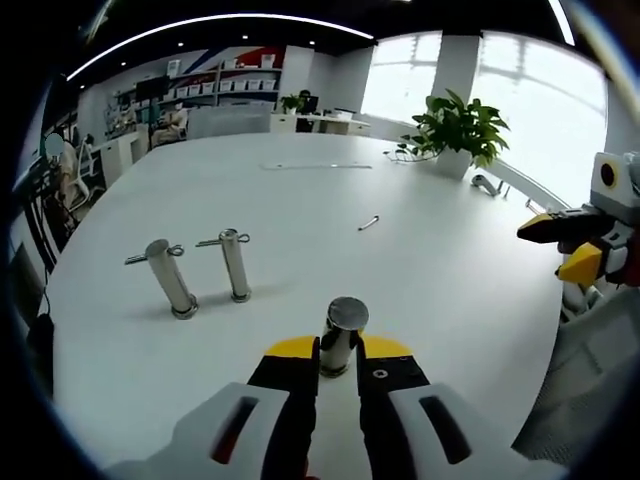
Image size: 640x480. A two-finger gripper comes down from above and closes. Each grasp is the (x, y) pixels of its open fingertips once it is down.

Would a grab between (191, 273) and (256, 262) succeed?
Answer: No

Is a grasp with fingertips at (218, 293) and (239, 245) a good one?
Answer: Yes

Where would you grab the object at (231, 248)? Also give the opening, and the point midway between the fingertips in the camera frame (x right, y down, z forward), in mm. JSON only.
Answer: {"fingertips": [[228, 283], [249, 255]], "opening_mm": 33, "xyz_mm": [-71, 18, 146]}

